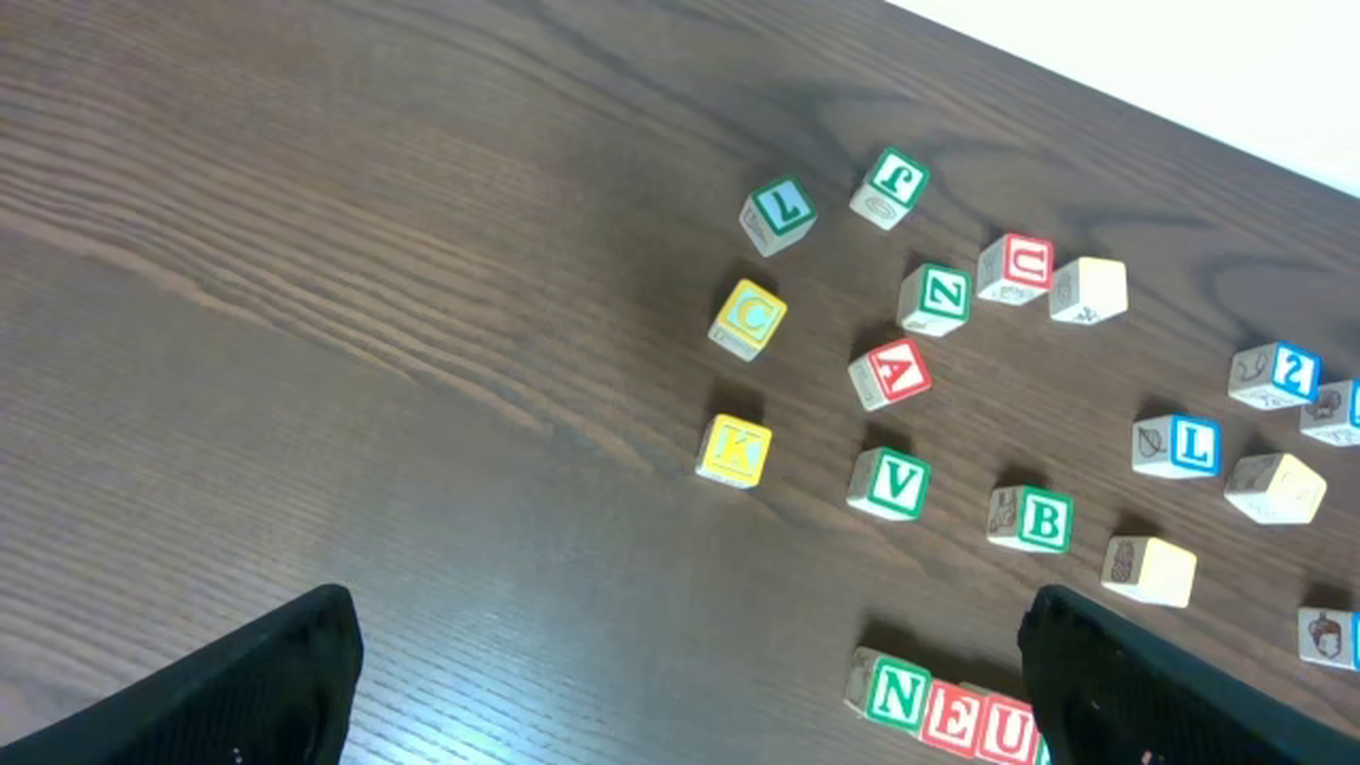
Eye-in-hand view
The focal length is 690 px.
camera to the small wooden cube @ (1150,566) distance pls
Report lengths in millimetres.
Looks like 368 mm.
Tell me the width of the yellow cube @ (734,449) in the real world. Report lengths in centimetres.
Around 3.2 cm across.
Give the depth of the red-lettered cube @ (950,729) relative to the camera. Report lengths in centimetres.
Maybe 33.8 cm.
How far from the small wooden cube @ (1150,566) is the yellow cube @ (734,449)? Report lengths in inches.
About 9.3 in, straight-line.
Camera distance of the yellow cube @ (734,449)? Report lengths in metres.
Estimated at 0.353 m.
